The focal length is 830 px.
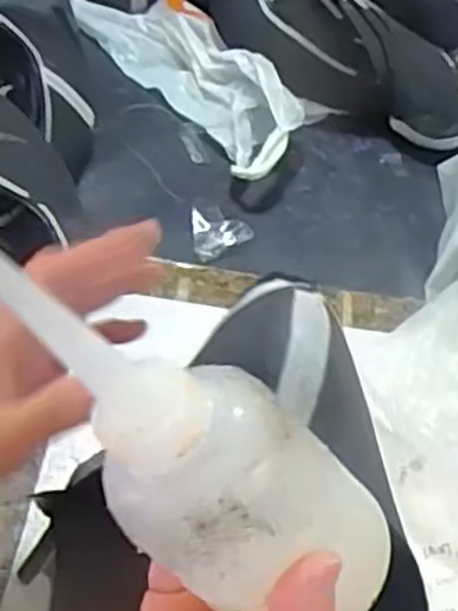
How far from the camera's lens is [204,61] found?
75.5 cm

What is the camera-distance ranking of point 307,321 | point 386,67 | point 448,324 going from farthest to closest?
point 386,67 > point 448,324 > point 307,321

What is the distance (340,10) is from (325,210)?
184 millimetres

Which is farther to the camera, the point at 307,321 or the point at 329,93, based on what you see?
the point at 329,93

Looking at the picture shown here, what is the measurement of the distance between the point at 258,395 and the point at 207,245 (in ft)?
1.362

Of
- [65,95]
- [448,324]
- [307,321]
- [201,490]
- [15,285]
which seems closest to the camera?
[15,285]

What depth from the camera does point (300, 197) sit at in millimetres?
693

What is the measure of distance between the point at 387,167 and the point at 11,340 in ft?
1.569

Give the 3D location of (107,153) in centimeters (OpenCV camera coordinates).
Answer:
(-9.9, -12.4, 69.9)

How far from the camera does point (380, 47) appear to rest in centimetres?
72.3

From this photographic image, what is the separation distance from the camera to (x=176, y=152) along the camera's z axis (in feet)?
2.341

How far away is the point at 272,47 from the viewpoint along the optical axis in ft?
2.479

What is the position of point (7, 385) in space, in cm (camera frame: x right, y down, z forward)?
(-8.9, 3.3, 33.7)

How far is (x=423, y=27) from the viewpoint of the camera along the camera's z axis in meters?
0.745

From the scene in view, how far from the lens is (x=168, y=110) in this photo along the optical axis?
2.417 feet

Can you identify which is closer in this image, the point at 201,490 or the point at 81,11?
the point at 201,490

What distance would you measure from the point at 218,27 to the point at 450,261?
334mm

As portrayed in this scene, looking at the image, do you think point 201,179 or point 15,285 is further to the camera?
point 201,179

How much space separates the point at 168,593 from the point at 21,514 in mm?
183

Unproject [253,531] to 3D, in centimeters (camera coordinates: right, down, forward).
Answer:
(0.7, 6.1, 21.9)

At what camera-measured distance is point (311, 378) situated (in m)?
0.310

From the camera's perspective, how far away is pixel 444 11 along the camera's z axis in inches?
28.76

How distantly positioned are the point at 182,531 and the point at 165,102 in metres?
0.578
